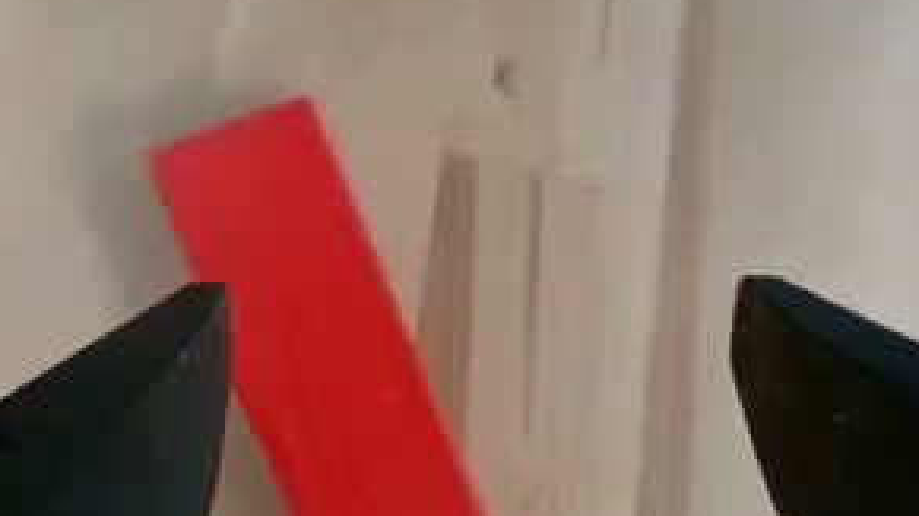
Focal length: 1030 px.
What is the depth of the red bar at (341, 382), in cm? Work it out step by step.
Real size ≈ 3.1 cm
Endpoints: (244, 422), (420, 351)
Size in pixels = √((420 - 244)² + (422 - 351)²) = 190 px
Depth = focal length × real size / size in pixels = 1030 × 3.1 / 190 = 16.8 cm
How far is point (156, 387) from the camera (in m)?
0.081
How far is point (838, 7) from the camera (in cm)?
21.0
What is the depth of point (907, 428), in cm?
7.6
